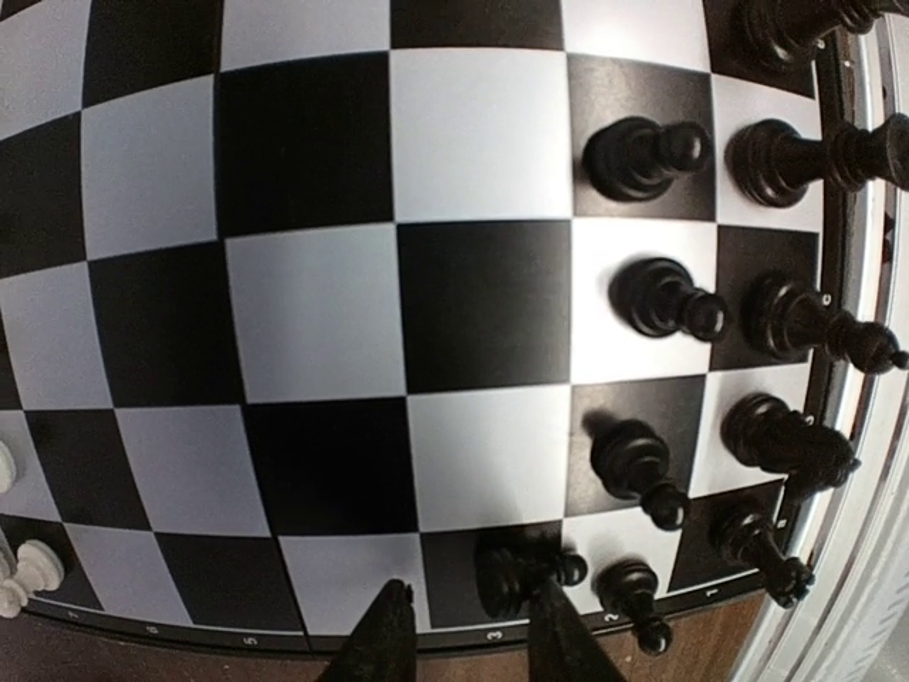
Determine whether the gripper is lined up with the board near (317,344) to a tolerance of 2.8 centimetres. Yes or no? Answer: No
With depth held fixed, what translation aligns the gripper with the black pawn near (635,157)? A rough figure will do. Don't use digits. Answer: Three centimetres right, nine centimetres up
